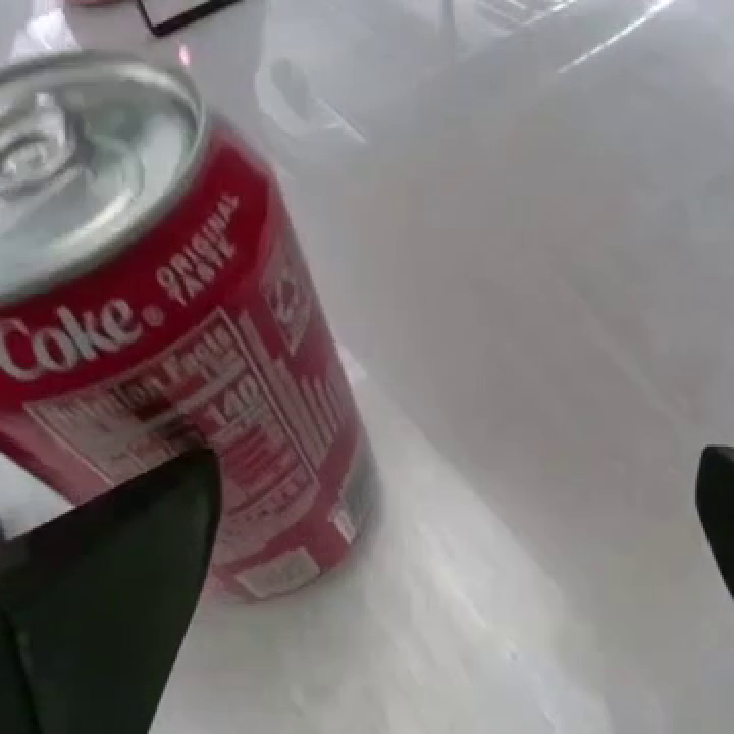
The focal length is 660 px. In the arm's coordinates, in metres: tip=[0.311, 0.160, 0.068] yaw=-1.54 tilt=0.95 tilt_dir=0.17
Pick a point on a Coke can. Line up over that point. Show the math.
Coke can: pixel (102, 327)
Going straight down, the gripper lands at: (501, 591)
Error right in the image ~ -0.046 m
Error up in the image ~ 0.009 m
Image right, in the arm's axes = (cos(yaw), sin(yaw)) = (cos(-1.54), sin(-1.54)) = (0.031, -1.000)
Image up, in the arm's axes = (-sin(yaw), cos(yaw)) = (1.000, 0.031)
Move = error right * image right + error up * image up = -0.046 * (0.031, -1.000) + 0.009 * (1.000, 0.031) = (0.008, 0.046) m
New position = tip + move = (0.311, 0.160) + (0.008, 0.046) = (0.319, 0.206) m
Distance to move = sqrt(0.008**2 + 0.046**2) = 0.047 m
Lined up already (within 0.02 m)? 0.047 >= 0.02, so no
